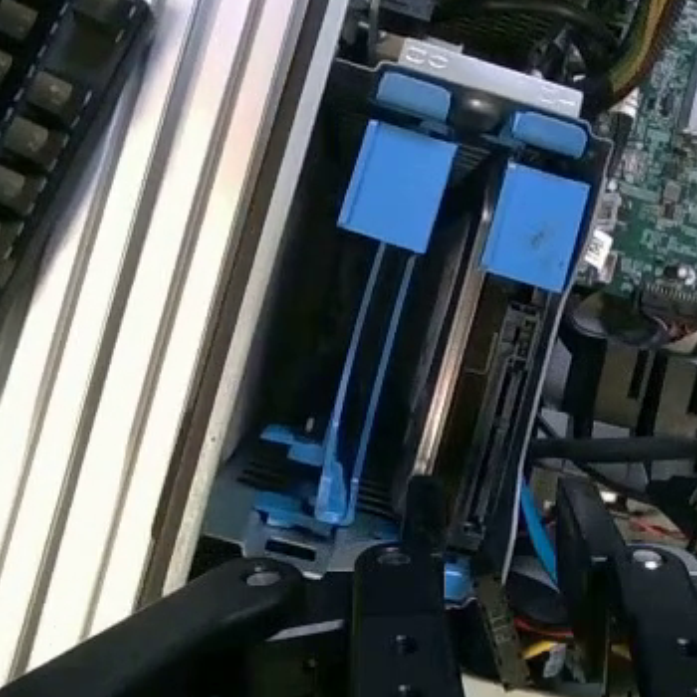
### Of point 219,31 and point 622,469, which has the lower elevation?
Point 219,31 is lower.

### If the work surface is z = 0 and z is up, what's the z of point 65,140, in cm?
Its height is 2.3 cm.

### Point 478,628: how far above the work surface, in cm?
Its height is 16.7 cm.

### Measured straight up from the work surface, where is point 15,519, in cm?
Its height is 0.0 cm.

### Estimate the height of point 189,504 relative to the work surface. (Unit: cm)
It's 17.3 cm up.

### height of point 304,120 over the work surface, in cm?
Its height is 17.2 cm.

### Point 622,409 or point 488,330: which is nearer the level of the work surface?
It's point 622,409.

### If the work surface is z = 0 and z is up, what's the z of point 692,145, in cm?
It's 1.7 cm up.

